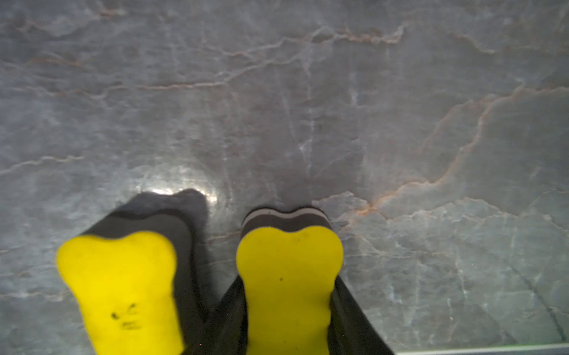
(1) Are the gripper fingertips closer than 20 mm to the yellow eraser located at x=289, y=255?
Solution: Nope.
